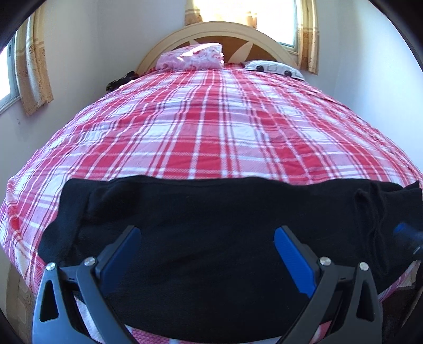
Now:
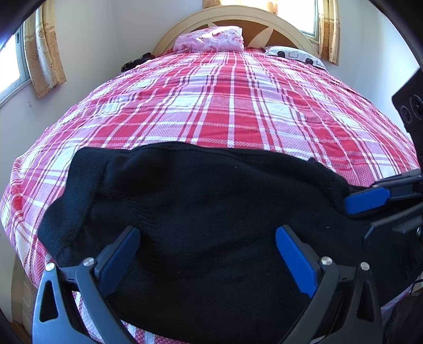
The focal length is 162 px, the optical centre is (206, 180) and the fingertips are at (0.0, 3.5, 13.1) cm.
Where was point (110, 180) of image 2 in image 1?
[92, 209]
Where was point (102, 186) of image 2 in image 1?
[87, 214]
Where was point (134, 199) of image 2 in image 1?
[111, 223]
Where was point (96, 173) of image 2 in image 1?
[81, 203]
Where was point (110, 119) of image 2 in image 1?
[93, 148]
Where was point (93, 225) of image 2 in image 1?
[81, 244]
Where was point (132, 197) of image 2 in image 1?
[109, 222]
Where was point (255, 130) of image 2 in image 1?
[217, 157]
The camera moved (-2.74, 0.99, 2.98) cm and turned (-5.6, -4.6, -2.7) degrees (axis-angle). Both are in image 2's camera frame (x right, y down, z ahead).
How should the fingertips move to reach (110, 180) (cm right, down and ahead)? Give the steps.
Same point in image 1: (92, 209)
Lens distortion: too large to triangulate
Estimated depth ≈ 11.4 cm
Right of the camera ≈ -7.8 cm
Down from the camera ≈ 0.0 cm
Offset = (right, down, depth) - fingertips = (-7.8, 0.0, 11.4) - (0.0, 3.5, 13.1) = (-7.8, -3.5, -1.7) cm
Between the fingers? no
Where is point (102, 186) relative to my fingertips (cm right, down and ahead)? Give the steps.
Same point in image 1: (87, 214)
Lens distortion: too large to triangulate
Estimated depth ≈ 11.2 cm
Right of the camera ≈ -8.5 cm
Down from the camera ≈ 0.5 cm
Offset = (right, down, depth) - fingertips = (-8.5, 0.5, 11.2) - (0.0, 3.5, 13.1) = (-8.5, -3.0, -1.9) cm
Between the fingers? no
